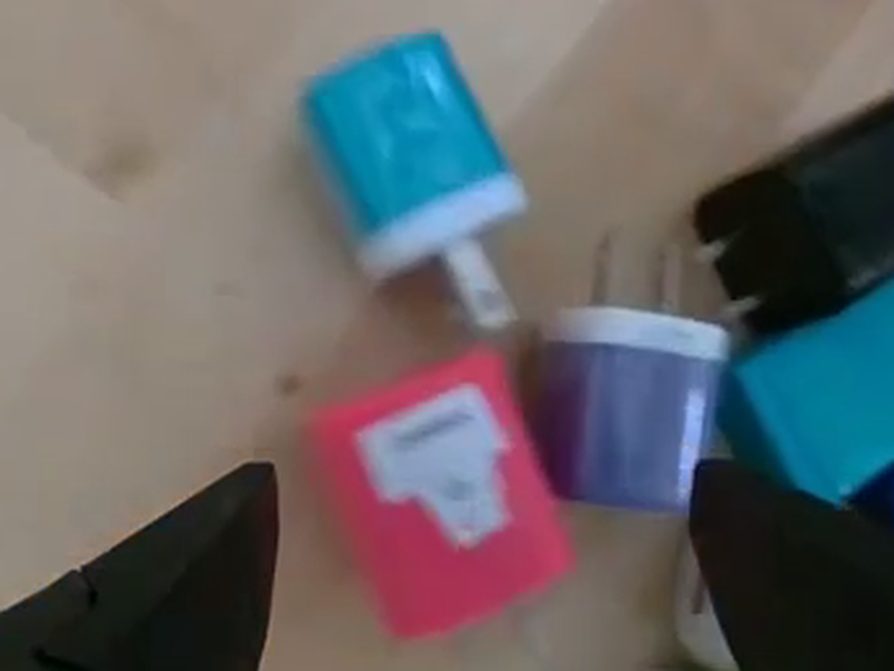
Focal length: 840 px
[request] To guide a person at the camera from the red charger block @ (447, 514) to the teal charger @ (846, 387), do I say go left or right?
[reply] Right.
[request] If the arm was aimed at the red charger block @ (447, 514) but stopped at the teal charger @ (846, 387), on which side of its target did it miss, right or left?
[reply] Right.
